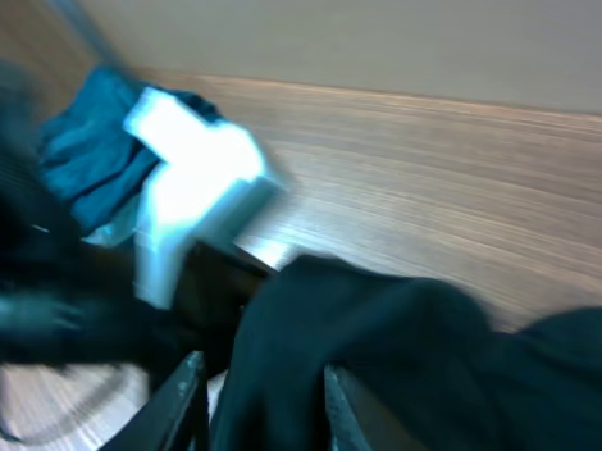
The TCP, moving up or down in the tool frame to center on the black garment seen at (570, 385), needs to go 15 cm down.
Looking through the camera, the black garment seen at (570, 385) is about 29 cm away.
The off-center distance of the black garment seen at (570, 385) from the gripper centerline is 21 cm to the right.
